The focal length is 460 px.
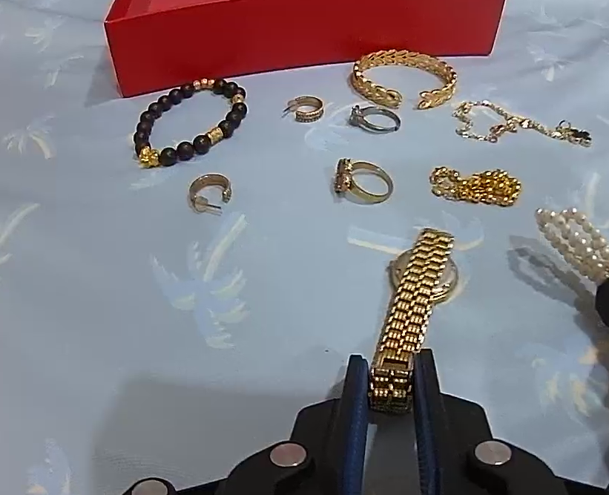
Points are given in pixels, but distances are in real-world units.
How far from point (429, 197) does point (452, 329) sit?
63mm

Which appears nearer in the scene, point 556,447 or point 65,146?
point 556,447

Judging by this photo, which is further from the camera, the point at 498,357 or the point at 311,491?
the point at 498,357

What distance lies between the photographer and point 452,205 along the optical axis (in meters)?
0.18

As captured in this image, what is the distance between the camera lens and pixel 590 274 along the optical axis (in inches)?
5.36

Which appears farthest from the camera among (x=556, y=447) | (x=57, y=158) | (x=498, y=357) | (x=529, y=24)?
(x=529, y=24)

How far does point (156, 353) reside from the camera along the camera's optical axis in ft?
0.46

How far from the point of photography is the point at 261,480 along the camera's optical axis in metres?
0.07

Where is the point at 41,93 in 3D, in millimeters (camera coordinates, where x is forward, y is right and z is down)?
(262, -184, -102)

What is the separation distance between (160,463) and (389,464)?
65 millimetres

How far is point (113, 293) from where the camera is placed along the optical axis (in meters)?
0.15

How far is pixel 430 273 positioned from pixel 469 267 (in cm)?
1.8

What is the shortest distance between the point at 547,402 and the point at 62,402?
0.15 metres

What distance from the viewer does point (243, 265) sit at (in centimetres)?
16.1

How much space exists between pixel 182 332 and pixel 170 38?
0.16 m

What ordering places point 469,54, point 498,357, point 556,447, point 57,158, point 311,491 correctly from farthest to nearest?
point 469,54, point 57,158, point 498,357, point 556,447, point 311,491

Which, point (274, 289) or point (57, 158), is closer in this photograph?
point (274, 289)

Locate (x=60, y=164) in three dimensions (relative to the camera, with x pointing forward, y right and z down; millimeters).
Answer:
(206, -126, -41)

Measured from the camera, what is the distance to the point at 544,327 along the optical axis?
137 millimetres

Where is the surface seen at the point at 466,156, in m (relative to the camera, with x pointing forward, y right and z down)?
(0.199, 0.074, -0.043)

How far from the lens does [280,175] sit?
192 millimetres

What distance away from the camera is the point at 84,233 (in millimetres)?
175

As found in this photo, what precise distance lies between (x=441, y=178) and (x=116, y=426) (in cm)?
15.8
